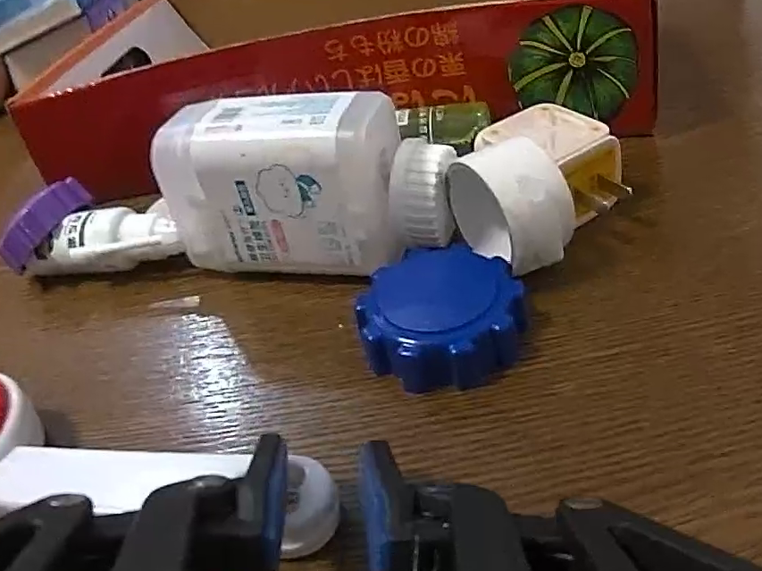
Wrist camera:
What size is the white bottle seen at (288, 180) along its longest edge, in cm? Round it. It's about 10 centimeters long.
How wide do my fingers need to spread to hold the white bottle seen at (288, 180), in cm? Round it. About 6 centimeters.
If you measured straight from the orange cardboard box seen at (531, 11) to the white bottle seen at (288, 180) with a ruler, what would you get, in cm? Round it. That's roughly 13 centimeters.
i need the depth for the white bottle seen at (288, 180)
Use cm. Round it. I'd say 22 centimeters.
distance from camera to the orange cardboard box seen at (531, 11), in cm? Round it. I'd estimate 25 centimeters.
